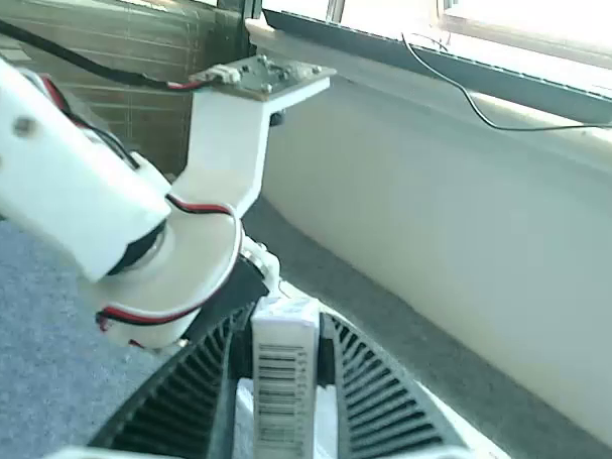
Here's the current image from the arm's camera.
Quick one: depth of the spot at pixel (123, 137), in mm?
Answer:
688 mm
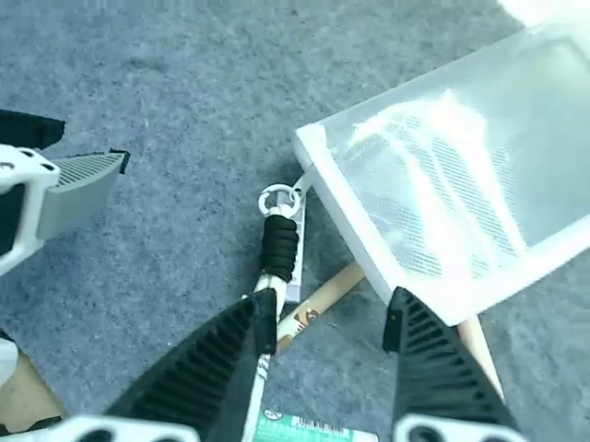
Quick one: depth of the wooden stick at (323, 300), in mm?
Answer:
219 mm
